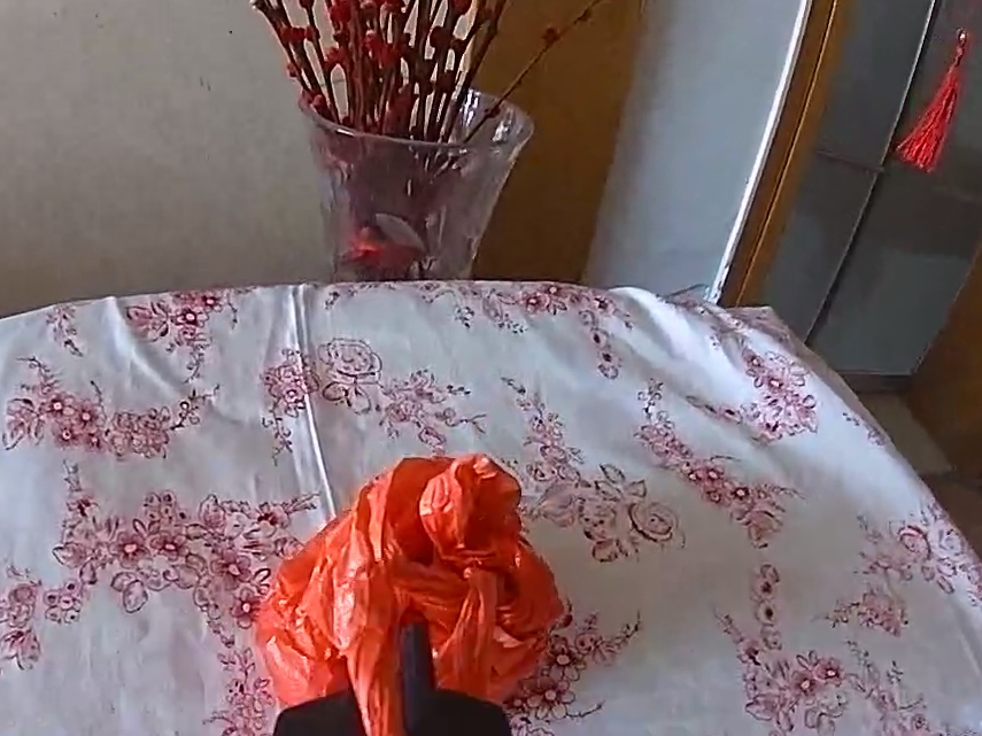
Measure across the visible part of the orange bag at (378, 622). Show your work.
Actual span ≈ 6.5 cm
Edge pixels: (269, 684), (526, 540)
Span in pixels = √((526 - 269)² + (684 - 540)²) = 295 px
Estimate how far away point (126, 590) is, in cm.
18.0
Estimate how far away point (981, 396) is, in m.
1.189
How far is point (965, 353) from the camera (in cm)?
121.9
